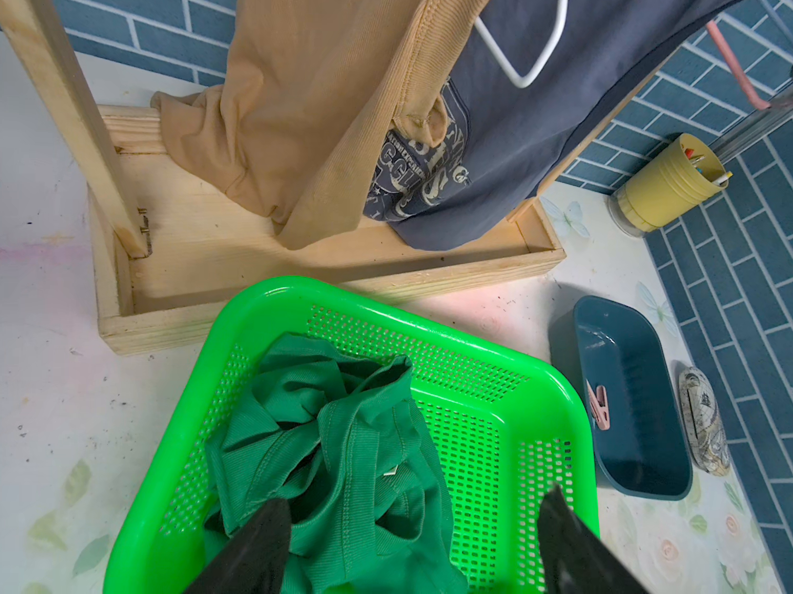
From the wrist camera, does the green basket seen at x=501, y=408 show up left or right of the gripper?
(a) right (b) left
a
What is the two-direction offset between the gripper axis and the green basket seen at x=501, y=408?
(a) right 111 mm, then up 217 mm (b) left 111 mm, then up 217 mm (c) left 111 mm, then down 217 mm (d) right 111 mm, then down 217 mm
d
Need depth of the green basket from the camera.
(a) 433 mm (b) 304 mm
a
